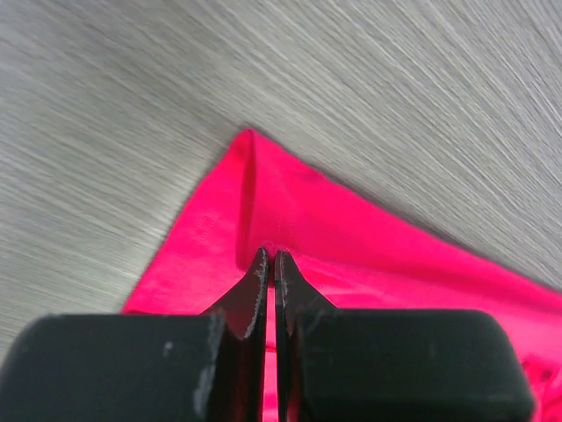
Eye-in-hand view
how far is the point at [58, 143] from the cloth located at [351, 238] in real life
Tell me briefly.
Estimated: 19.2 cm.

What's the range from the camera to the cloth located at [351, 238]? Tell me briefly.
It's about 25.1 cm away.

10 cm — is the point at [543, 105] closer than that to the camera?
no

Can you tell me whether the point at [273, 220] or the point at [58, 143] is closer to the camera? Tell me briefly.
The point at [58, 143] is nearer the lens.

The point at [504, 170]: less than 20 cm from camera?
no

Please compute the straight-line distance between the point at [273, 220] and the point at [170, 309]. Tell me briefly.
Looks like 9.5 cm.

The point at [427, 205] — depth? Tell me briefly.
I'd estimate 26.5 cm.

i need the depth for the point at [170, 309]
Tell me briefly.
The point at [170, 309] sits about 23.9 cm away.

